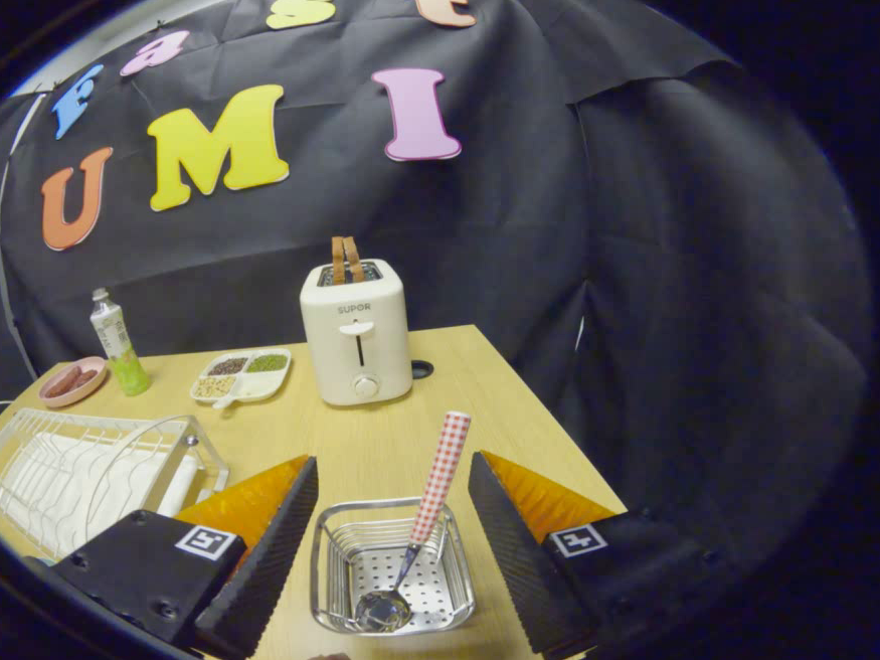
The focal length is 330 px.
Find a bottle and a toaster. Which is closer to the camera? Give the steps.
Bottle: at (127, 362), depth ≈ 42.0 cm
Toaster: at (354, 309), depth ≈ 35.4 cm
Comparison: 35.4 < 42.0
Closer: toaster
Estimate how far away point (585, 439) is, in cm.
78.4
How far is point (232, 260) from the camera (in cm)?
62.9
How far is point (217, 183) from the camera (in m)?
0.554
